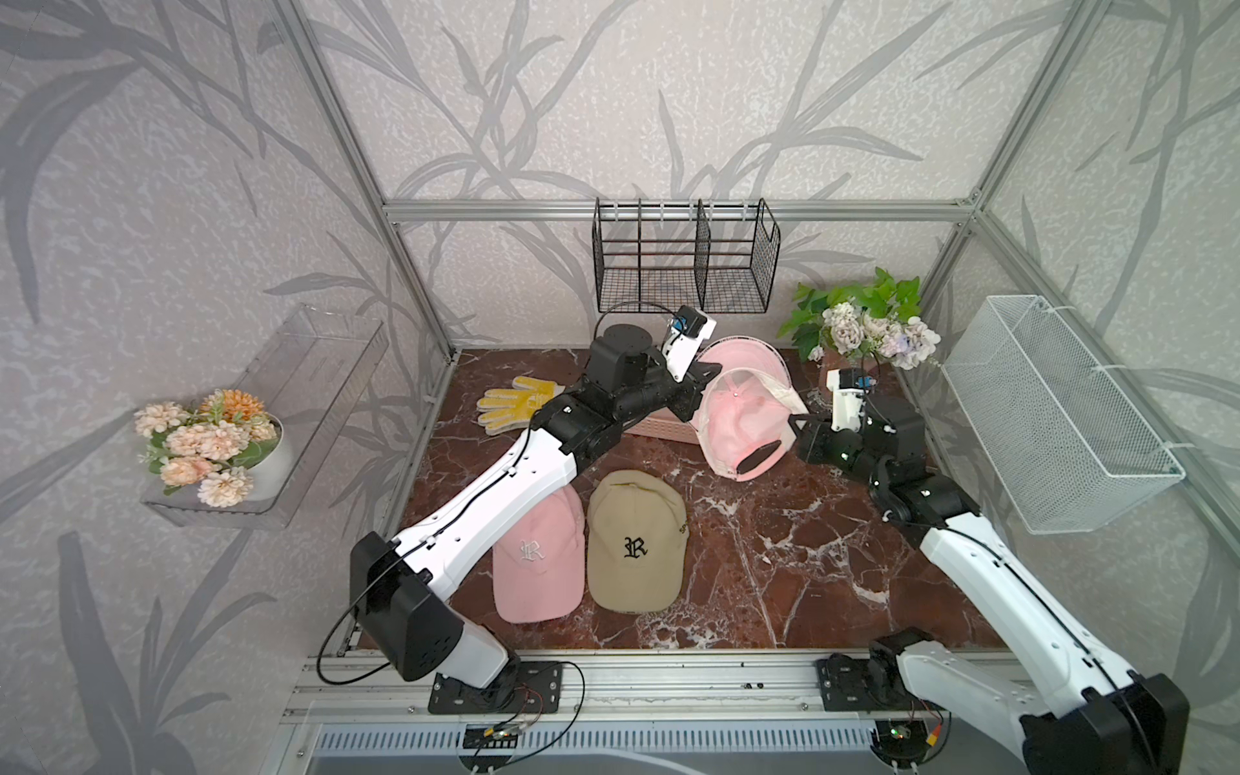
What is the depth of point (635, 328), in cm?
56.4
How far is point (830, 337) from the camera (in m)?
0.875
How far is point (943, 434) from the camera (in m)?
1.108
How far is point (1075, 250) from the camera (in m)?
0.770
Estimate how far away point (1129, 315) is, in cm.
68.3
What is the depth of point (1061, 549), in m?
0.792
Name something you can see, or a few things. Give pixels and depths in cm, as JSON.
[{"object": "beige baseball cap", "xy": [637, 525], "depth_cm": 83.0}, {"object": "artificial flower bouquet green leaves", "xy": [881, 318], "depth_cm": 87.0}]
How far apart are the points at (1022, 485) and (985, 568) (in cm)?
47.1
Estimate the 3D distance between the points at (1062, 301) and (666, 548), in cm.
78.2
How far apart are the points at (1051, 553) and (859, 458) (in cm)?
47.8
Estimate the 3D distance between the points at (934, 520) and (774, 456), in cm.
30.5
